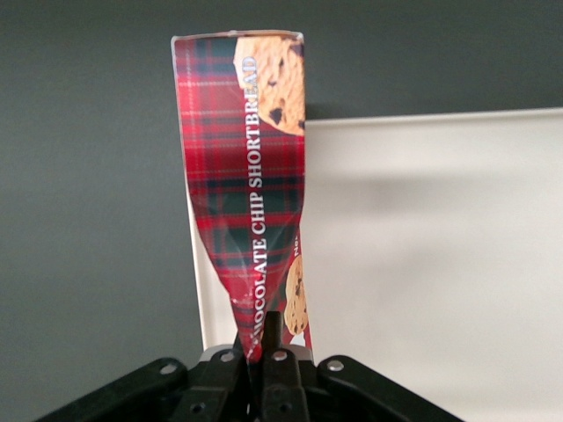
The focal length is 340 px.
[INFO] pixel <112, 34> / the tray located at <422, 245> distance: 297mm
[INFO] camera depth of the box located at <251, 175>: 110mm
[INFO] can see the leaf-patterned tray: no
